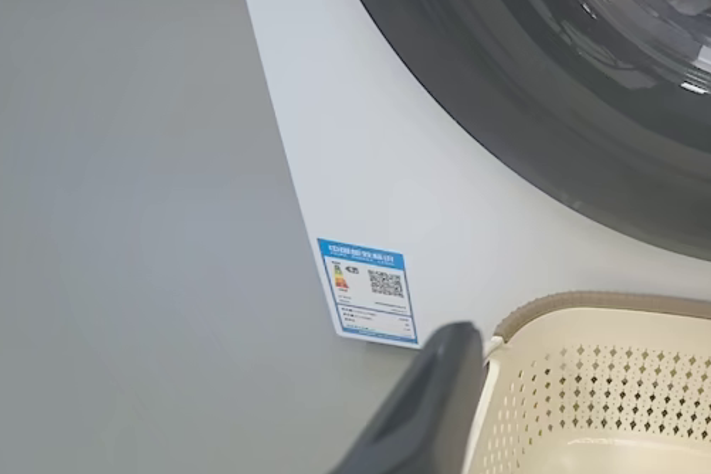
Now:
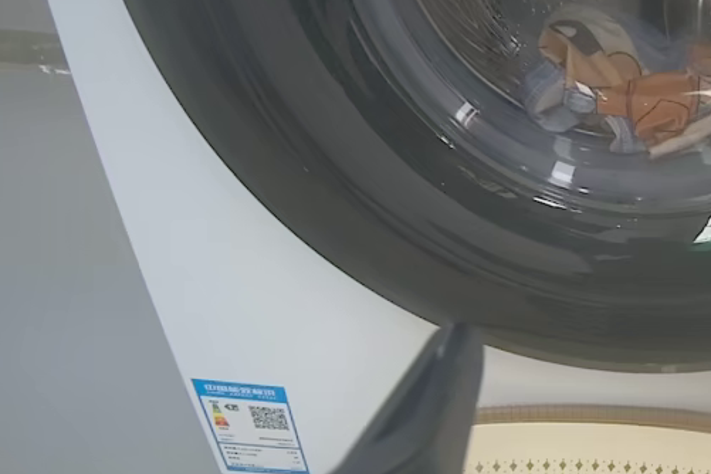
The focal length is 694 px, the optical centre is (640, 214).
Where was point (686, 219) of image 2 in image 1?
out of view
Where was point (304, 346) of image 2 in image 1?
[422, 219]
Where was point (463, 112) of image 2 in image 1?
out of view
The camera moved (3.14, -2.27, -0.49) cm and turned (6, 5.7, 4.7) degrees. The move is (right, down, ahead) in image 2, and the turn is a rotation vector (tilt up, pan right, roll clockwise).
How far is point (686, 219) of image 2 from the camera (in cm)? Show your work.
Same point in image 1: out of view, so can't triangulate
Estimated depth ≈ 39.6 cm
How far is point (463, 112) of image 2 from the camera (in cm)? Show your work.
Same point in image 1: out of view, so can't triangulate
Estimated depth ≈ 39.0 cm
